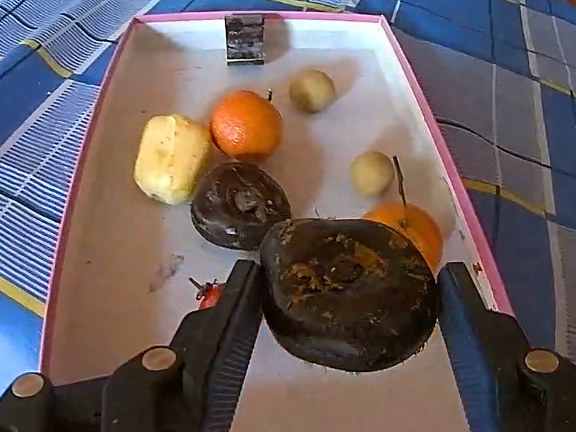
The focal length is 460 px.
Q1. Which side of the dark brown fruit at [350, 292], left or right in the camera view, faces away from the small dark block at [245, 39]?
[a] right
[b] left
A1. [a]

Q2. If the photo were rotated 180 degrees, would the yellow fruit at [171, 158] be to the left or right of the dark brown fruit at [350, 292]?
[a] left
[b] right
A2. [b]

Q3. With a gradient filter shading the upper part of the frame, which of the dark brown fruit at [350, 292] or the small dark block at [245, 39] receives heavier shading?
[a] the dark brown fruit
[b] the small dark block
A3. [b]

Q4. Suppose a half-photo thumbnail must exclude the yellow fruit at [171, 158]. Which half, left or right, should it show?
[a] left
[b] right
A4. [b]

